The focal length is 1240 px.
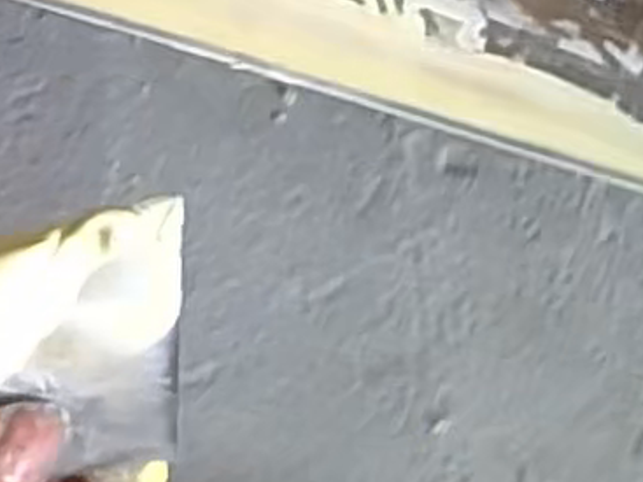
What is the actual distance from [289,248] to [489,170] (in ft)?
0.263

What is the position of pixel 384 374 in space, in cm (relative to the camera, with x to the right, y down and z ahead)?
(2.2, 4.6, 43.7)

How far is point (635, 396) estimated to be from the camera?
43.3cm

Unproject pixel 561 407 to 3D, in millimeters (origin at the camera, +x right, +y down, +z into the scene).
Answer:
(83, 57, 432)

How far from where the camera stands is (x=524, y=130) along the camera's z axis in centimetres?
36.7

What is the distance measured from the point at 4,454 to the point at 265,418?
0.167 meters

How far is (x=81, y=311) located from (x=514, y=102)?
0.161 m

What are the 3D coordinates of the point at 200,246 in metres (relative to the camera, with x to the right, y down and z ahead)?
(-0.043, 0.002, 0.451)

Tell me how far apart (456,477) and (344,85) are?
0.150m

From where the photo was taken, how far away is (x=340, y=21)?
353mm

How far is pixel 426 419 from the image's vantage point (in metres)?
0.432

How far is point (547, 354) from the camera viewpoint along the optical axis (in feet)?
1.439

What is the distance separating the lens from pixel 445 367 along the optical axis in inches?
17.24

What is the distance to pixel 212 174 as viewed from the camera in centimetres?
46.1

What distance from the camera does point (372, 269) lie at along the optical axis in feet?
1.474

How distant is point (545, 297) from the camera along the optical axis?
0.446 m

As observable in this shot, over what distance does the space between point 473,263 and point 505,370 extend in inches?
1.58
